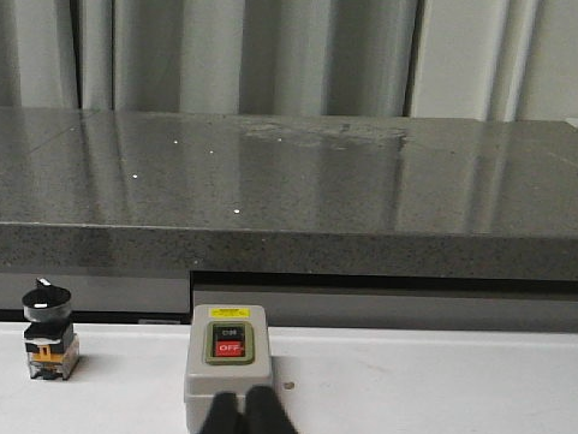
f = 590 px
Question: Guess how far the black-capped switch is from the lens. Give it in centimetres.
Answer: ~43.7 centimetres.

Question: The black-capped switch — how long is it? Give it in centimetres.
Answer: ~7.5 centimetres.

